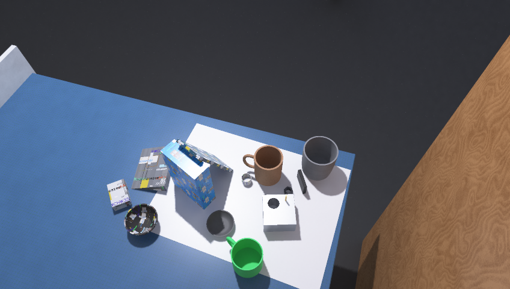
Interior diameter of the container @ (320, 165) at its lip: 9.7 cm
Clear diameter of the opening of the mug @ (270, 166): 7.8 cm
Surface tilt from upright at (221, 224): 90 deg
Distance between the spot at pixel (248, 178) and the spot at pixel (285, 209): 17.5 cm
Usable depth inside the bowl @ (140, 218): 3.8 cm
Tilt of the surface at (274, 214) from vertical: 90 deg
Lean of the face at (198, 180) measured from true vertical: 0 deg
